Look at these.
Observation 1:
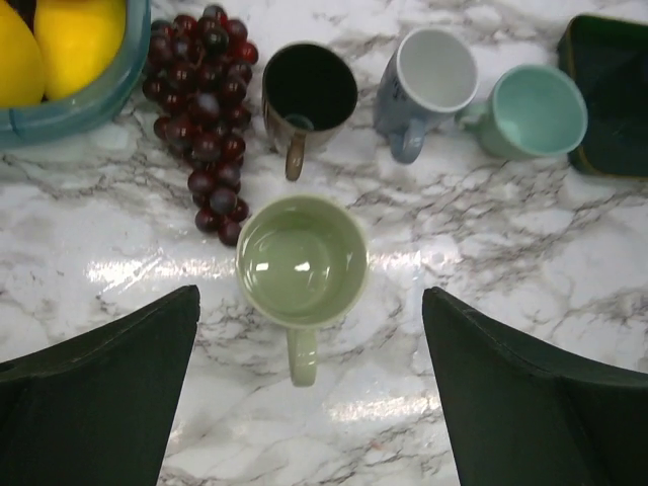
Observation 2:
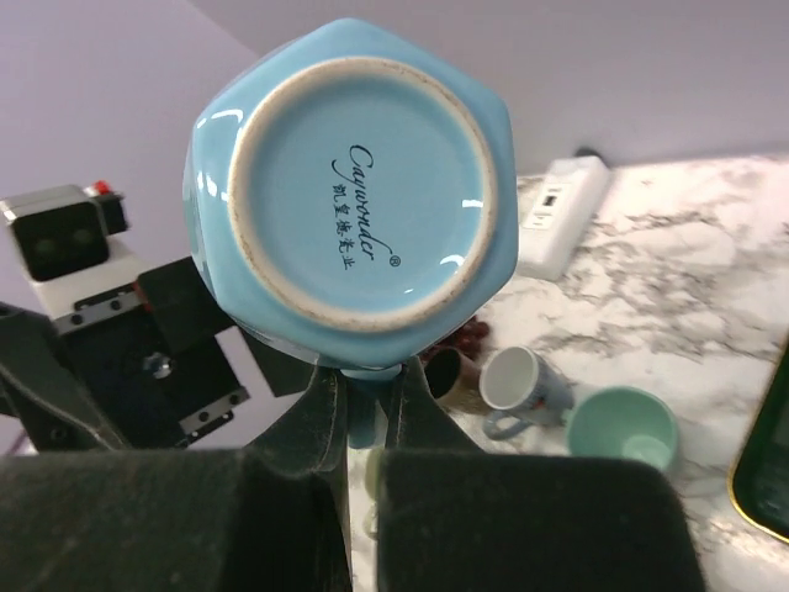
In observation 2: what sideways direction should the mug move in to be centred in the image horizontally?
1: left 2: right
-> 1
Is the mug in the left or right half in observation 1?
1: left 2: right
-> 2
